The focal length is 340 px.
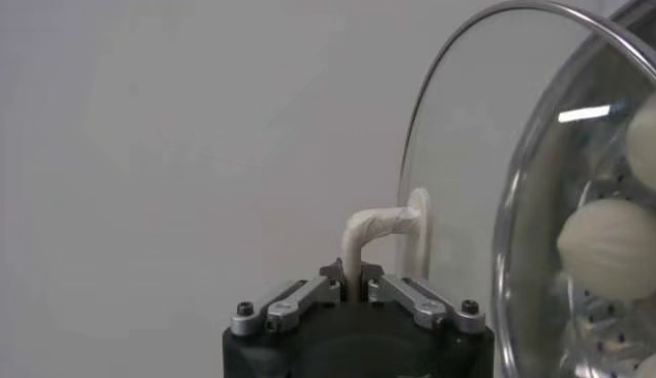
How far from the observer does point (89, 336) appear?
1.627 ft

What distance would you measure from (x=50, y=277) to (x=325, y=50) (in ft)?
1.848

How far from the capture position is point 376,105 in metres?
0.584

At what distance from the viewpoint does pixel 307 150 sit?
0.562 m

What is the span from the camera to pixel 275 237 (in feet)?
1.740

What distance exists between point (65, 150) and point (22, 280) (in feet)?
0.673

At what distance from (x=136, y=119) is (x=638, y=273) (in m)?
0.639

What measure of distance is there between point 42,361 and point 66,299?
0.092 m

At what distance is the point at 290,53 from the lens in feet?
1.939

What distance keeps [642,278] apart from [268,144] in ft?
1.540

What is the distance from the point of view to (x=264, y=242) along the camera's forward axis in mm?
527

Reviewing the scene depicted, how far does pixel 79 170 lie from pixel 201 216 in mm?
210

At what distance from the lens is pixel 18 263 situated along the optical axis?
513 mm

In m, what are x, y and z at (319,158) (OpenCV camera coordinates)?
(-0.014, -0.049, 0.561)

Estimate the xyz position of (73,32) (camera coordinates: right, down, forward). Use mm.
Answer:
(-429, -263, 575)

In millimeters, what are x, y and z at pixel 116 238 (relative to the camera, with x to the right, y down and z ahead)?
(-324, 76, 517)

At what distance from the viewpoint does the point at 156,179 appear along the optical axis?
0.532 meters

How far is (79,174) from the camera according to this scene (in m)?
0.533
